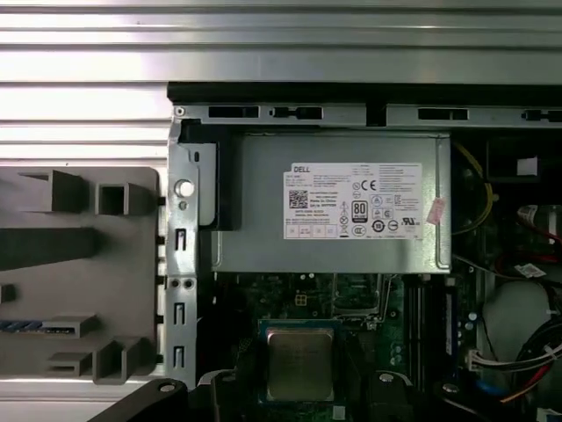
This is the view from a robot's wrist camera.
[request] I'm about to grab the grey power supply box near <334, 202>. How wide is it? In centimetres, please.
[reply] approximately 7.8 centimetres
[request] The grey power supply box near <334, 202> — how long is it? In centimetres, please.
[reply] approximately 11.6 centimetres
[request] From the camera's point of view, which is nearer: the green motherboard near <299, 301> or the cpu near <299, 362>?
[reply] the cpu
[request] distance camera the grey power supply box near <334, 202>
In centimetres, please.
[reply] approximately 19.3 centimetres
